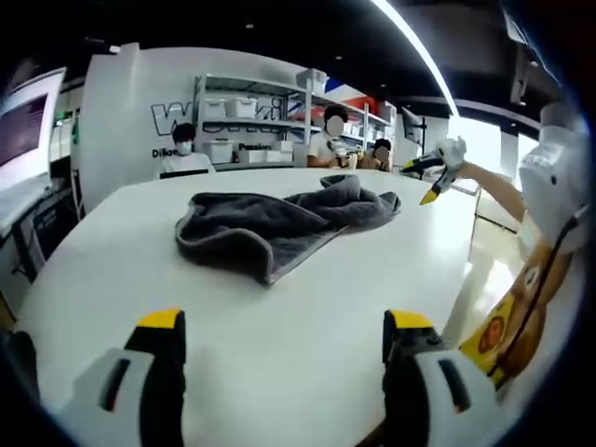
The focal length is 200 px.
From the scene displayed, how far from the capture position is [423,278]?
0.215m

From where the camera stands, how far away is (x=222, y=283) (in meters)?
0.200

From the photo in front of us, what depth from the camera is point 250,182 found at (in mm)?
801

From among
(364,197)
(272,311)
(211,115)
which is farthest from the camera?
(211,115)

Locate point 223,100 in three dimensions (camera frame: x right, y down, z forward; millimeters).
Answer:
(-987, -1720, 2202)

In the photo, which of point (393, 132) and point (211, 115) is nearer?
point (211, 115)

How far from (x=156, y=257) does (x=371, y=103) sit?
20.926ft

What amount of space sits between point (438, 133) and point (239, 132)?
5.863 meters

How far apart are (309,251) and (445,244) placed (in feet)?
0.968

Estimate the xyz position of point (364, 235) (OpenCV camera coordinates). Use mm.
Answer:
(130, 21, 344)

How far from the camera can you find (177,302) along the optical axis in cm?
16.1

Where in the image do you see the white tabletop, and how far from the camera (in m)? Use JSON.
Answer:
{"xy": [233, 326], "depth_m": 0.147}

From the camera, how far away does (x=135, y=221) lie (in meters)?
0.340

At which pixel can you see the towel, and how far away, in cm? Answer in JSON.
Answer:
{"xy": [280, 221], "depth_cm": 30.3}

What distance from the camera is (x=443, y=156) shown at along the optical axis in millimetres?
360

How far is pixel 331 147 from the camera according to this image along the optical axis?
1.901m

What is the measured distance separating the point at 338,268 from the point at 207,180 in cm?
78.8

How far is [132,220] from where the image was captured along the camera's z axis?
0.345m

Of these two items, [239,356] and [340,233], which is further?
[340,233]
